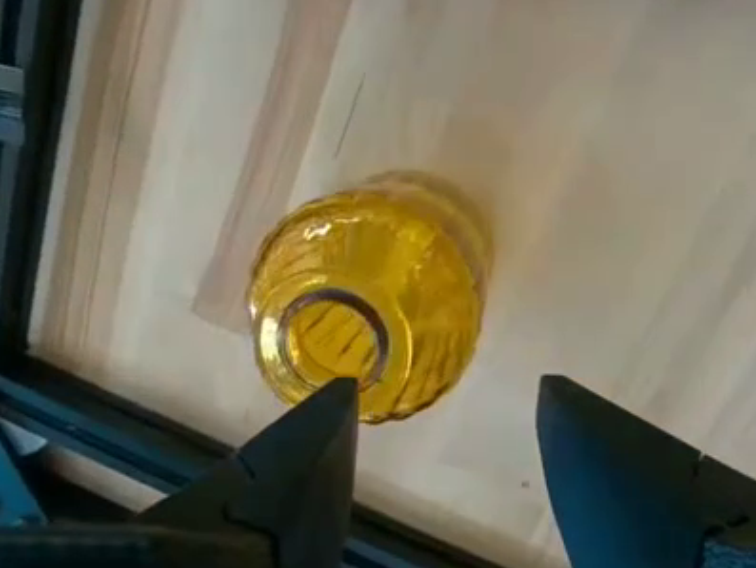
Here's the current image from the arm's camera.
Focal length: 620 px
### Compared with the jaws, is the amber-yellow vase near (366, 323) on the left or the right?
Left.

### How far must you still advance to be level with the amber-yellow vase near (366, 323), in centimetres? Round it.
3 cm.

